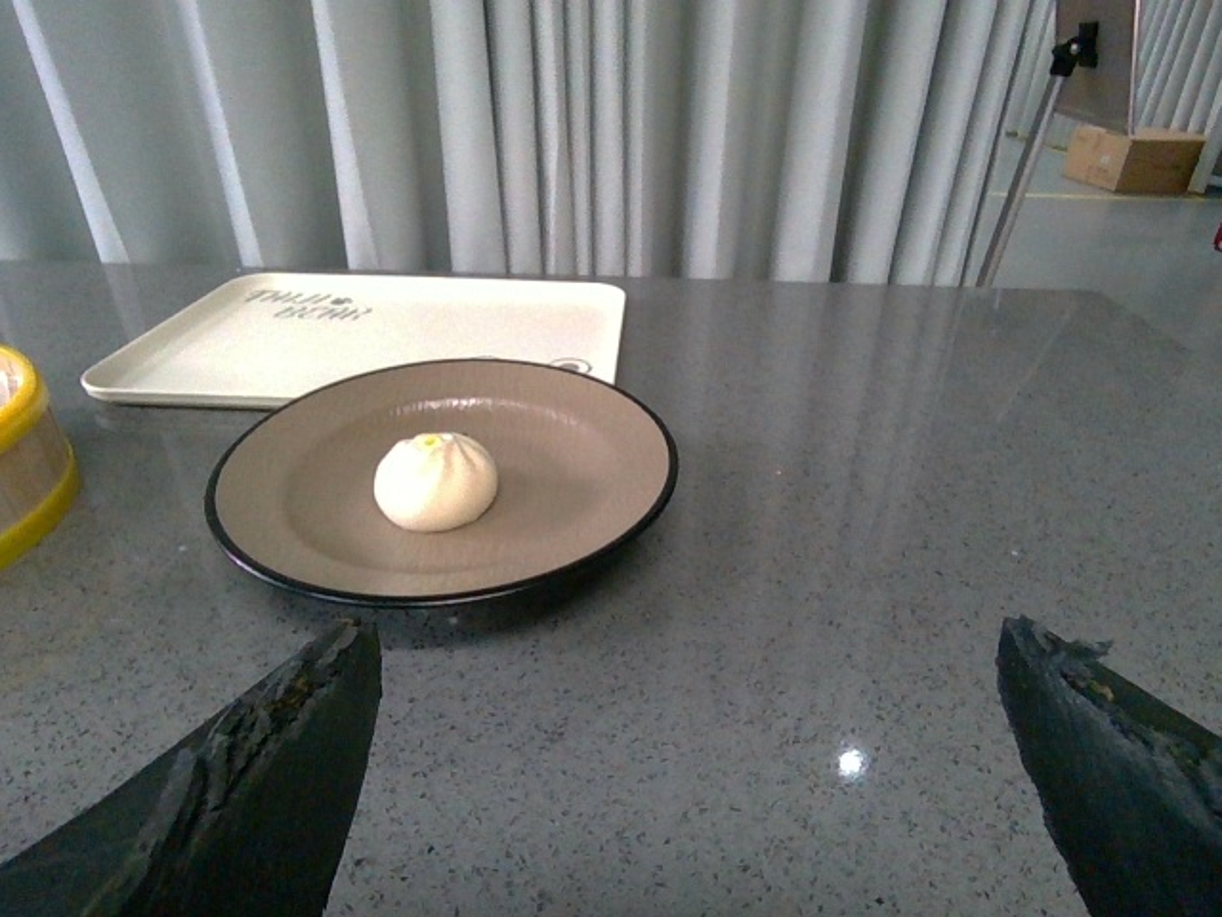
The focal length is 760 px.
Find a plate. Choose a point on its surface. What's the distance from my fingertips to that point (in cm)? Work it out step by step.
Where the fingertips would meet: at (671, 639), depth ~ 10.0 cm
Plate: at (573, 478), depth ~ 39.4 cm
Ahead = object depth - fingertip depth = 39.4 - 10.0 = 29.4 cm
Right of the fingertips ~ -2.8 cm
Down from the fingertips ~ -1.7 cm
Distance = sqrt(ahead**2 + right**2 + down**2) = sqrt(29.4**2 + (-2.8)**2 + (-1.7)**2) = 29.6 cm
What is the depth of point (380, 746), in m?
0.279
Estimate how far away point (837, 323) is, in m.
0.676
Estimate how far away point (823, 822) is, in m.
0.254
